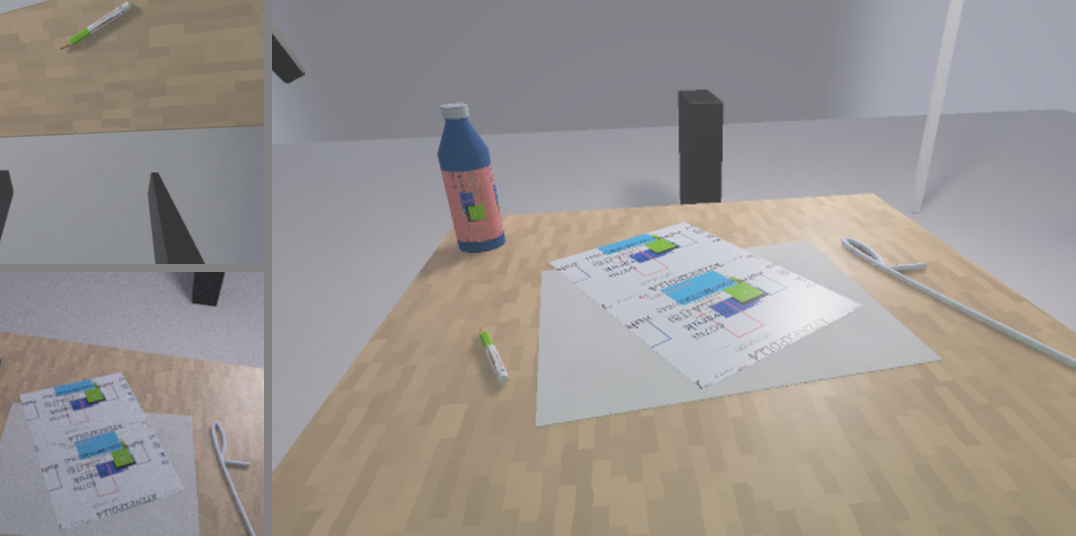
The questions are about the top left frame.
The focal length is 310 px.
### how much farther is pixel (259, 195) compared to pixel (45, 115)
747 mm.

### Along the viewing direction, how far away is the pencil seen at (98, 24)?
336 mm.

### Where along the depth axis is pixel (61, 238), counting from the camera?
1307 mm.

### I want to know how far pixel (61, 238) is from the pencil seen at (98, 24).
1159 mm.

### Compute the depth of pixel (255, 207) in camera coordinates.
1145 mm.

